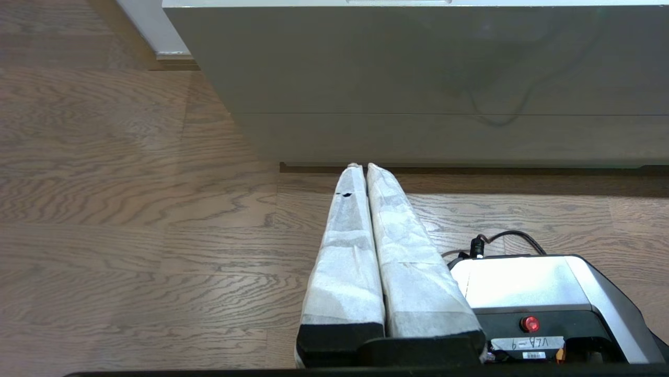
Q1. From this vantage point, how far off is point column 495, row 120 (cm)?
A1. Roughly 67.0 cm.

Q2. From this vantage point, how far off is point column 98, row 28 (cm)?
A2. Maybe 117.8 cm.

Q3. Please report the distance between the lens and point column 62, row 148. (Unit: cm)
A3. 104.9 cm from the camera.

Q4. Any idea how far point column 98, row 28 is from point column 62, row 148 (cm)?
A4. My estimate is 45.7 cm.

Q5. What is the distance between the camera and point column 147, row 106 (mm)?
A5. I'd say 1083 mm.

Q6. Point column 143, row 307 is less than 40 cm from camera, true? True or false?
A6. false

